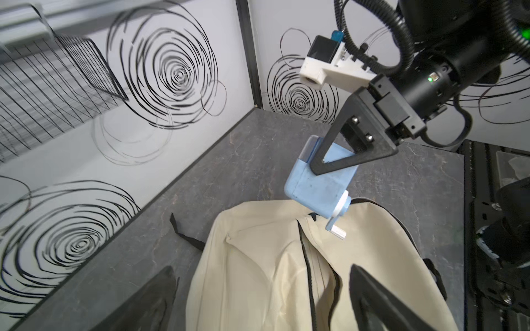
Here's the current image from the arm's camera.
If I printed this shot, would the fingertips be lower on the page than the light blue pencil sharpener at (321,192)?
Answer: Yep.
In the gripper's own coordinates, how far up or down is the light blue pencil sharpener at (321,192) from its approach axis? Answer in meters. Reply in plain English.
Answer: Shift 0.032 m down.
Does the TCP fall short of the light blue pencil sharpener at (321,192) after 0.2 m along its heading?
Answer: Nope
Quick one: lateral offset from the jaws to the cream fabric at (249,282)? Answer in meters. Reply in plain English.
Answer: About 0.023 m to the left.
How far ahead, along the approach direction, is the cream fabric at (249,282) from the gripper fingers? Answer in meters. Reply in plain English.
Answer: It's 0.129 m.
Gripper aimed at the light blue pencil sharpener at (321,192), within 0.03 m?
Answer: Nope
